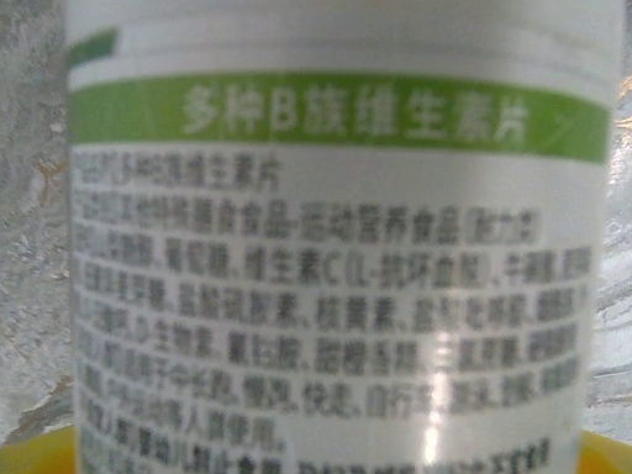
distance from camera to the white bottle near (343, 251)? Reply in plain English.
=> The z-distance from the camera to the white bottle near (343, 251) is 40 millimetres.
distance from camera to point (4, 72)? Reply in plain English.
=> The z-distance from the camera to point (4, 72) is 117 millimetres.
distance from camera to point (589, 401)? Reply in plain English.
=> The z-distance from the camera to point (589, 401) is 147 millimetres.
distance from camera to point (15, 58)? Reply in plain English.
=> The z-distance from the camera to point (15, 58) is 116 millimetres.
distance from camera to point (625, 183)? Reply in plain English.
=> The z-distance from the camera to point (625, 183) is 115 millimetres.
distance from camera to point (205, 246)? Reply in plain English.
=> The z-distance from the camera to point (205, 246) is 41 millimetres.
